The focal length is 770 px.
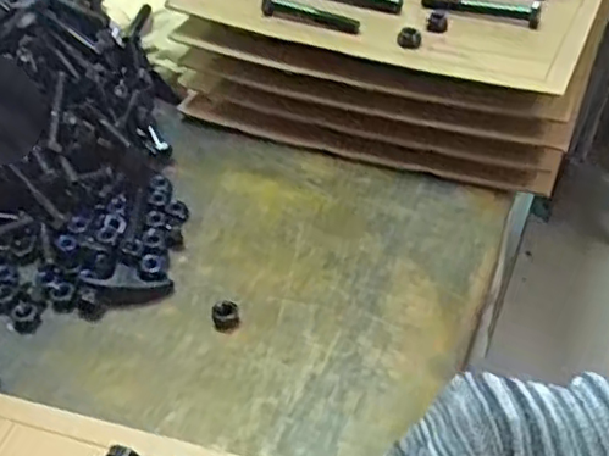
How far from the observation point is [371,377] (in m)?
0.43

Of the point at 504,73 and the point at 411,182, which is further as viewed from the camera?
the point at 411,182

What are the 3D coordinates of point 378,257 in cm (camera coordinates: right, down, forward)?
(5.0, 2.0, 51.1)

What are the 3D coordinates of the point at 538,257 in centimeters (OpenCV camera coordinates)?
(49.4, 6.3, 160.6)

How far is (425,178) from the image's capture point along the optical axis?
56.5 cm

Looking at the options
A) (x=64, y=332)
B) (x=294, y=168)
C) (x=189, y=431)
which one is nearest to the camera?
(x=189, y=431)

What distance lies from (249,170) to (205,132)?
61mm

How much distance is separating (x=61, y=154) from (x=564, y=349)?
133.5 cm

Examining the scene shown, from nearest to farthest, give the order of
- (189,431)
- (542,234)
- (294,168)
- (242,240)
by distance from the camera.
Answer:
(189,431) → (242,240) → (294,168) → (542,234)

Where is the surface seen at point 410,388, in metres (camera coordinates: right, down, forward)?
(0.059, 0.089, 0.424)

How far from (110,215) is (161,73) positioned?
17.2 centimetres

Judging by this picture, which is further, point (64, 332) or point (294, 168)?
point (294, 168)

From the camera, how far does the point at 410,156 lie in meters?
0.57

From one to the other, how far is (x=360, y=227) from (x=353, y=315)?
8.2 centimetres

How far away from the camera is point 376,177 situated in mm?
575

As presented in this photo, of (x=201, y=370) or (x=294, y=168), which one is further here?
(x=294, y=168)

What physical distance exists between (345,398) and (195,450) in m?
0.10

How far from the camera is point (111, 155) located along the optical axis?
1.820 feet

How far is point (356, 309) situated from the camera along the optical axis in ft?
1.56

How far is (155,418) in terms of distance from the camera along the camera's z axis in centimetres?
41.9

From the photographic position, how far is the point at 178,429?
41.3cm

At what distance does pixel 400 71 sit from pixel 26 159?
0.26 meters

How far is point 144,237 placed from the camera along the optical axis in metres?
0.50
